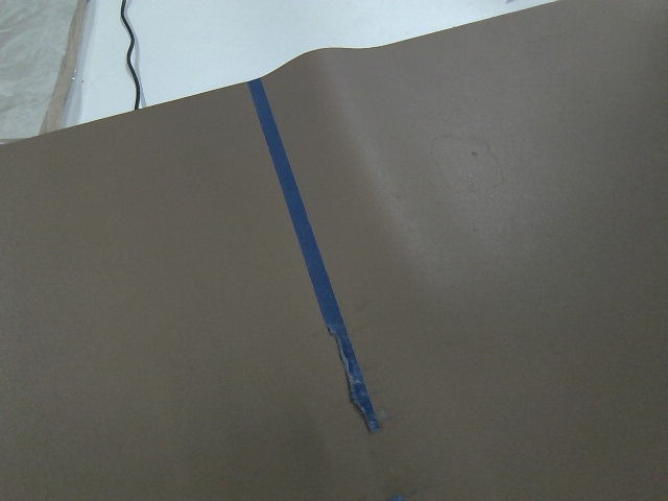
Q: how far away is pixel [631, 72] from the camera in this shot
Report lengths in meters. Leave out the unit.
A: 0.343
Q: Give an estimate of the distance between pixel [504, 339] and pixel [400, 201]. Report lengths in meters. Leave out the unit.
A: 0.102
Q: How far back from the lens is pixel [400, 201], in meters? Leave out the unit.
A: 0.302
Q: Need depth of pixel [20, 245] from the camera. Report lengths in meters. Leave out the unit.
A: 0.302
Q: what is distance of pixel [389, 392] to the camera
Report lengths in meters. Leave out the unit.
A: 0.249
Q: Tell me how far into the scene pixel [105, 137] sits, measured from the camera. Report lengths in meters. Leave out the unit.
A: 0.341
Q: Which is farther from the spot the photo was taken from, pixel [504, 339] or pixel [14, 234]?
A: pixel [14, 234]
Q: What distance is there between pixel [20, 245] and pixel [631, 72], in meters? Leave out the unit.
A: 0.428
